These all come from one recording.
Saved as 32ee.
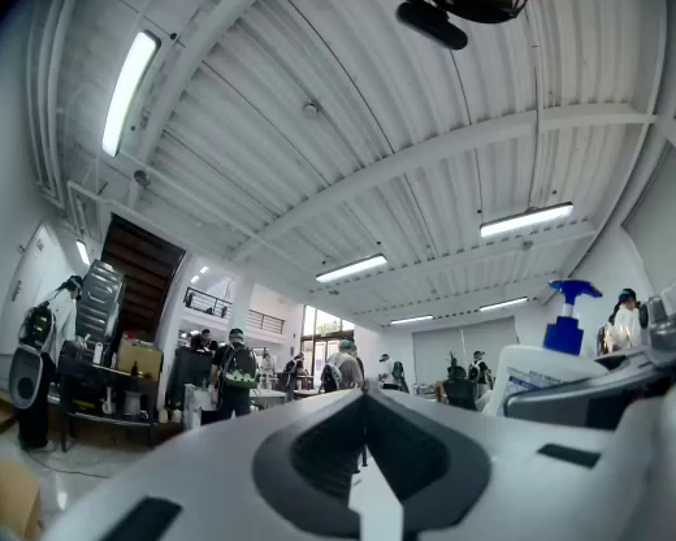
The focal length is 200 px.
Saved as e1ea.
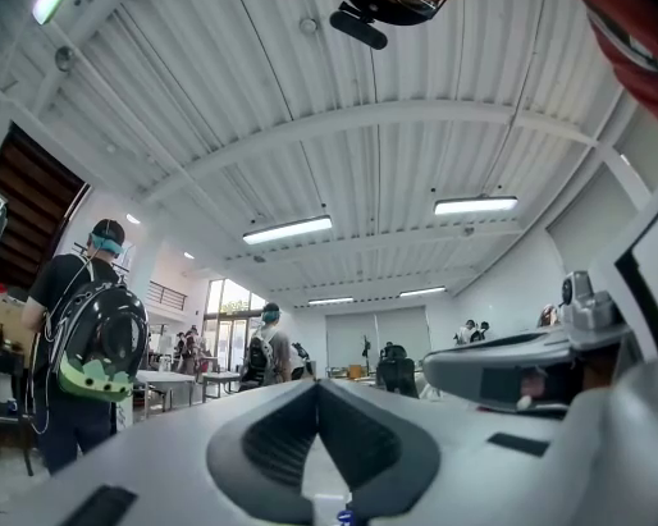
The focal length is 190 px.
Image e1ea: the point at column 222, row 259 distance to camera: 3.30 m.
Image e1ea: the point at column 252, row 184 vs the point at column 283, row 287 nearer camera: The point at column 252, row 184.
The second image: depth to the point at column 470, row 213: 2.62 m.
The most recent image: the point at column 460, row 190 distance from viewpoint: 2.24 m.
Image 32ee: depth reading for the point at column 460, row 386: 1.85 m.
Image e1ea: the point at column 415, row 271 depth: 4.46 m.
